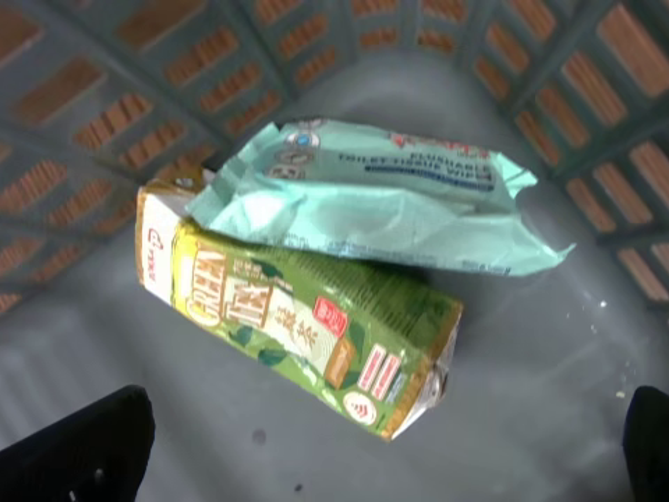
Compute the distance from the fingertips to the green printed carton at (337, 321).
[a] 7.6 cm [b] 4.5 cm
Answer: a
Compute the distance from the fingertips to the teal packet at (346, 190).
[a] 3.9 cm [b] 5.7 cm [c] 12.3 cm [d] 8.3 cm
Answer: d
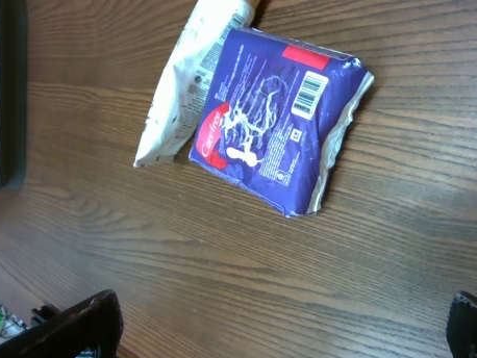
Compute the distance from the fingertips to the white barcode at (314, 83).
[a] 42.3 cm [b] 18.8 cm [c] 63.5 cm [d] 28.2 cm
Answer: b
